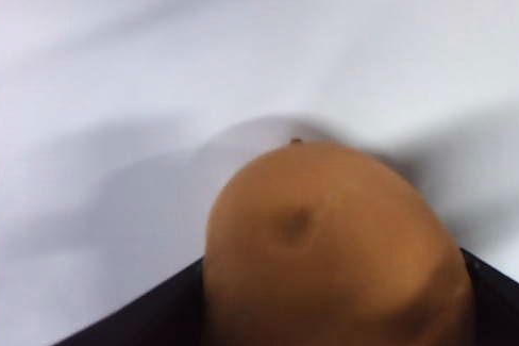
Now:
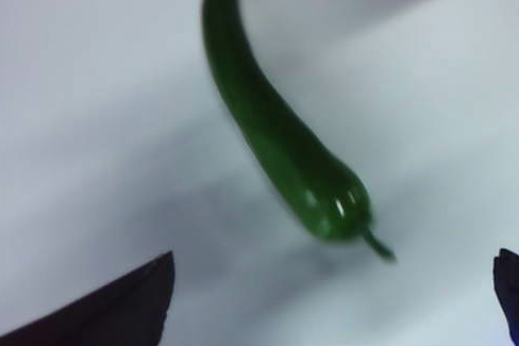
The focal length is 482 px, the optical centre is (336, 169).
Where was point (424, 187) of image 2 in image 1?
out of view
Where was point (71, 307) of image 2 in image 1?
on the gripper
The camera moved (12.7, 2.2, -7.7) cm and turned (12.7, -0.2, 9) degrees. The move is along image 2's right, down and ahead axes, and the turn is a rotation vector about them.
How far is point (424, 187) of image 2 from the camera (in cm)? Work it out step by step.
Same point in image 1: out of view, so can't triangulate
Estimated depth: about 24.0 cm
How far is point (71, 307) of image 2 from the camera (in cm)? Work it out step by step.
Same point in image 1: it moves with the camera, so can't triangulate
Estimated depth: about 8.1 cm
